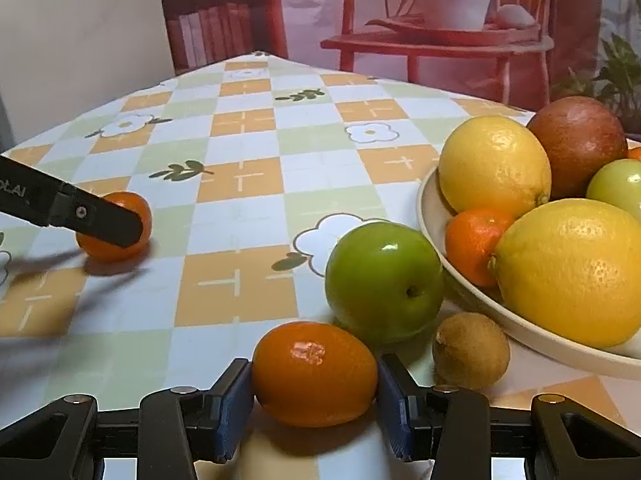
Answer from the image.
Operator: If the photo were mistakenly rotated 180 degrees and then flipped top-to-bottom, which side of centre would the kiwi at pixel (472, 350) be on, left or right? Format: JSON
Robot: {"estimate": "left"}
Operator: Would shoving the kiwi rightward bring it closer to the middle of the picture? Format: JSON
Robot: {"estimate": "no"}
